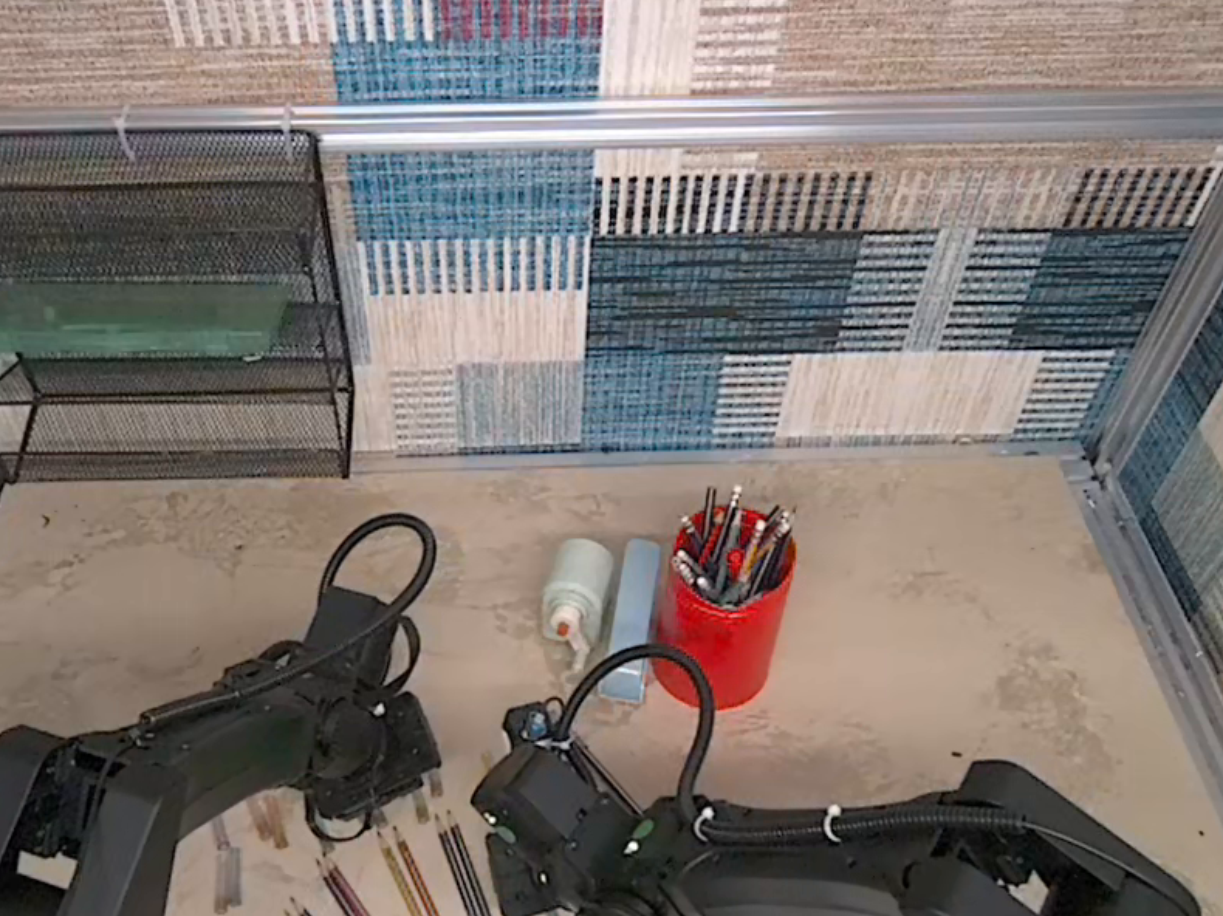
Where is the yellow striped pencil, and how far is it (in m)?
(389, 850), 0.953 m
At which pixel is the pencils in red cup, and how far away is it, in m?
(728, 553), 0.972 m
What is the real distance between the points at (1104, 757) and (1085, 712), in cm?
4.6
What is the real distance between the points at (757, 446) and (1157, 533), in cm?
41.0
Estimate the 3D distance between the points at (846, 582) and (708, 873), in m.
0.549
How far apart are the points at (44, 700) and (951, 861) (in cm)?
81.7
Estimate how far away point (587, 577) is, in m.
1.038
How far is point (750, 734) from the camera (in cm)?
102.9
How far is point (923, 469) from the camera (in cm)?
123.1
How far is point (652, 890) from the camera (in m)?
0.669
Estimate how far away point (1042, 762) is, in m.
1.018
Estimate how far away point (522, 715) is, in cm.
86.7
